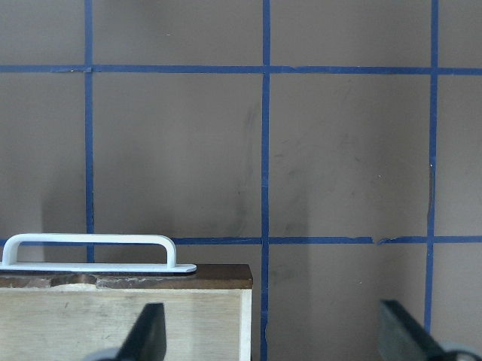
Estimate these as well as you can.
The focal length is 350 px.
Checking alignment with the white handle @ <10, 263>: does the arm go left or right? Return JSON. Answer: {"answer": "left"}
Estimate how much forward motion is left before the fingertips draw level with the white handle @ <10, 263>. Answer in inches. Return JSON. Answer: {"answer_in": 7.0}
